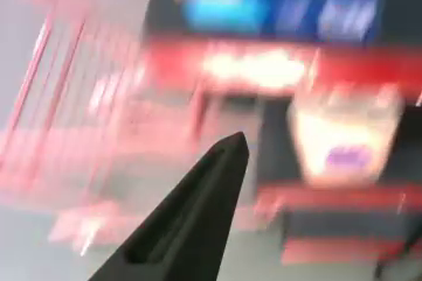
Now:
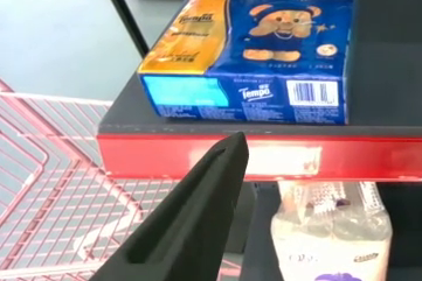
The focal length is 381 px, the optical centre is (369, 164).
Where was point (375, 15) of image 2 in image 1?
out of view
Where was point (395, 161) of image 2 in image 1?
[411, 79]
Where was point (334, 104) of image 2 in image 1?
[360, 25]
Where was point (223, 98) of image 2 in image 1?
[255, 14]
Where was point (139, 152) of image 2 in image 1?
[178, 60]
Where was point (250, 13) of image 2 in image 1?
out of view
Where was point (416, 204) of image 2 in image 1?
hidden
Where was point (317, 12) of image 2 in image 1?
out of view
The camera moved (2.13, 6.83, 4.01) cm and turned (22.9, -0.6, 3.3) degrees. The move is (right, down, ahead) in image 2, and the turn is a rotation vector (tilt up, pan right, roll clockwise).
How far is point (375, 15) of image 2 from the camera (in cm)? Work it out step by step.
In image 1: out of view, so can't triangulate
Depth by eye ≈ 47.1 cm
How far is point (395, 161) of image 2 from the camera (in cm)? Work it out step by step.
In image 1: (411, 79)
Lens distortion: small
With the camera's turn undone = (411, 79) rotated by (-22.9, 0.6, -3.3) degrees = (414, 231)
Disparity in y = 231 − 161 = 70 px
Pixels from centre = 231 − 164 = 67 px
Depth = (focal length × move down − pixels from centre × move ahead) ÷ disparity = (381 × 6.83 − 67 × 4.01) ÷ 70 = (2602.23 − 268.67) ÷ 70 = 2333.56 ÷ 70 = 33.3 cm
